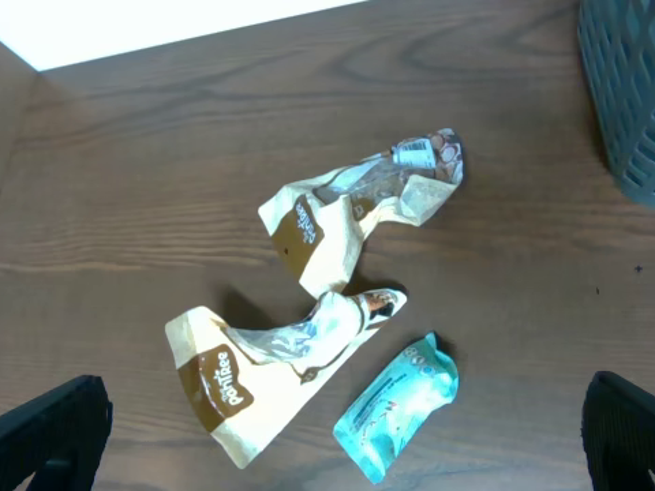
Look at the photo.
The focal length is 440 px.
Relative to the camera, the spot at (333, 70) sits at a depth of 54.6cm.
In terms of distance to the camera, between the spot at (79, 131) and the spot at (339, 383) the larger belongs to the spot at (79, 131).
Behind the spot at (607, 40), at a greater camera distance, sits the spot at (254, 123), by 19.9cm.
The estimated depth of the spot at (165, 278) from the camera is 51.5cm.
